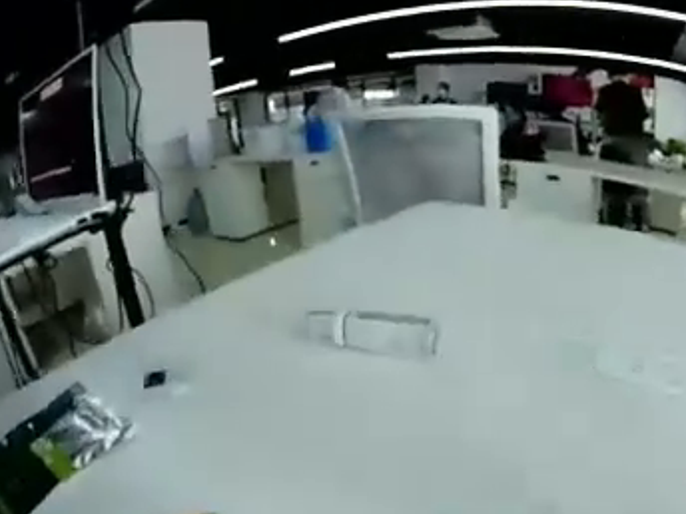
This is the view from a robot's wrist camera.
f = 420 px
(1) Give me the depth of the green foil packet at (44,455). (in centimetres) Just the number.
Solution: 23.4
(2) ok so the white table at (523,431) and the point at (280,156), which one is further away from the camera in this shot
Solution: point at (280,156)
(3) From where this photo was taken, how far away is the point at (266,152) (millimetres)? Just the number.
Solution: 3329
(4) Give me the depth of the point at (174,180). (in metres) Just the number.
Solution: 4.182
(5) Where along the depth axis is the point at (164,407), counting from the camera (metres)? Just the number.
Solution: 0.297
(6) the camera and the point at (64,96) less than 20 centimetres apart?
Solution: No.
